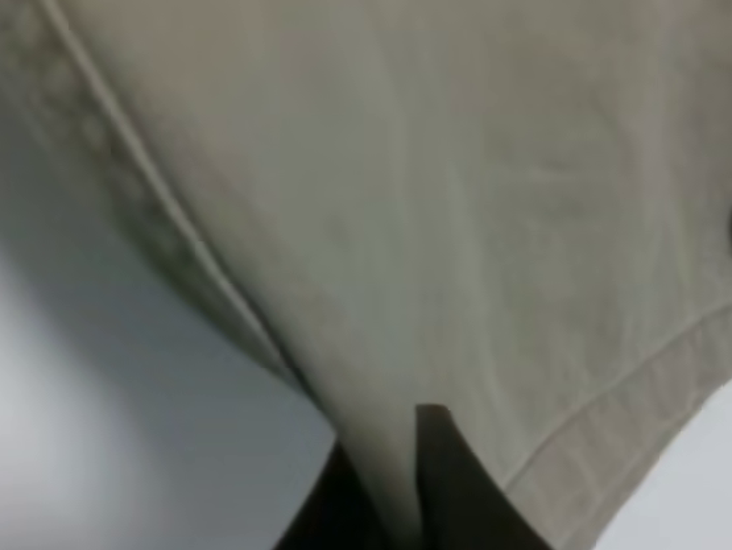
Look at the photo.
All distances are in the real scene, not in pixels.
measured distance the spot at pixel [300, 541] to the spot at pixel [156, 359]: 3 in
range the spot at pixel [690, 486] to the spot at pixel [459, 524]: 8 in
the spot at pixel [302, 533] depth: 3 in
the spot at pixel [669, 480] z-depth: 10 in
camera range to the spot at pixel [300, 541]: 3 in
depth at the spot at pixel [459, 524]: 3 in
